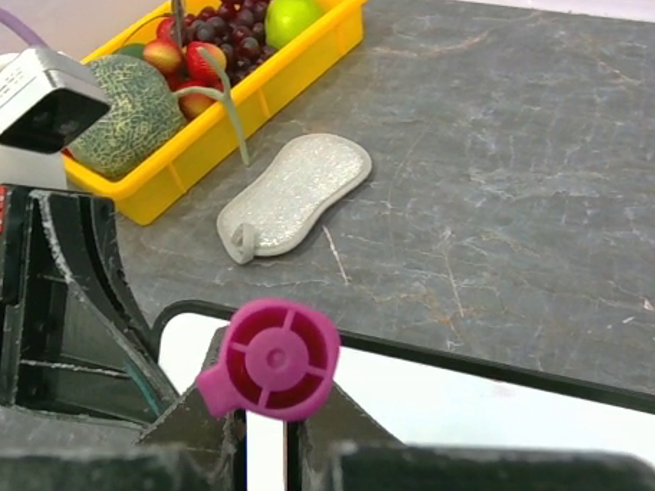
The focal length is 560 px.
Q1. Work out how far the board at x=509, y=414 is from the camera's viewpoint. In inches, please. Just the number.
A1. 7.9

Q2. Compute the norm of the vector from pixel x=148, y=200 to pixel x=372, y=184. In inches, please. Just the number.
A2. 8.0

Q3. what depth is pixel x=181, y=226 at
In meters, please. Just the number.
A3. 0.514

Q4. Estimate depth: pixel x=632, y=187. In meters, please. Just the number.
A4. 0.450

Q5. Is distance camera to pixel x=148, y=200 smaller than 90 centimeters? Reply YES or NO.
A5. YES

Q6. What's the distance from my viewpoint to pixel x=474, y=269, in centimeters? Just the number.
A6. 42.5

